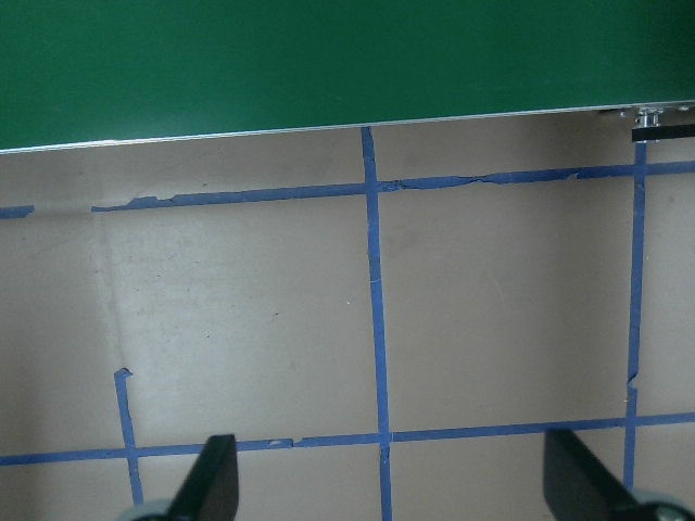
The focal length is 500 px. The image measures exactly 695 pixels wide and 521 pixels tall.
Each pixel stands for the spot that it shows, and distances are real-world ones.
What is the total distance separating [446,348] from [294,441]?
0.575 ft

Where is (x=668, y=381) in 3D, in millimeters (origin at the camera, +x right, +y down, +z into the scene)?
(309, 119, 488)

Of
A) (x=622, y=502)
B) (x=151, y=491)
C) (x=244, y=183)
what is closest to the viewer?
(x=622, y=502)

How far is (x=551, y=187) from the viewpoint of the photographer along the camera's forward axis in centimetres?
45.5

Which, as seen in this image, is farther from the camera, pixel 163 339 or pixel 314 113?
pixel 163 339

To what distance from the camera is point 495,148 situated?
449 millimetres

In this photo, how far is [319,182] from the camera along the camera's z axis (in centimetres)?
45.2

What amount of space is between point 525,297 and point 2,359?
501 mm

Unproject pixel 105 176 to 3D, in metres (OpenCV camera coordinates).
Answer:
(-0.220, -0.075, 0.449)

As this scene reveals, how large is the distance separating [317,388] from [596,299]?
278 mm

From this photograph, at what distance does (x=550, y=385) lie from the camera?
0.488 metres

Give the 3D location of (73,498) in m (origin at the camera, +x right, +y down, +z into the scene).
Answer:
(-0.281, 0.242, 0.505)

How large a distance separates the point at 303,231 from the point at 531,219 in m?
0.209

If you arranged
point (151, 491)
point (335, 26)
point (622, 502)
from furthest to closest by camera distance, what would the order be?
point (151, 491), point (335, 26), point (622, 502)

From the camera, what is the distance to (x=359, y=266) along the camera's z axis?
0.466m

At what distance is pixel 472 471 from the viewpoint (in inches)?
19.79

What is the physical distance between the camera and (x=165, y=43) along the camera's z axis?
0.359 metres

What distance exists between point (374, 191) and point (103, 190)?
0.243 m

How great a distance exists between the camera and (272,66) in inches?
14.25

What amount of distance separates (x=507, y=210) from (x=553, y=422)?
21.7 centimetres

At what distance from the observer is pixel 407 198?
45.5cm

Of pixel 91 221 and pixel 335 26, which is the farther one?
pixel 91 221

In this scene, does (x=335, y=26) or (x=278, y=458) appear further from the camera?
(x=278, y=458)
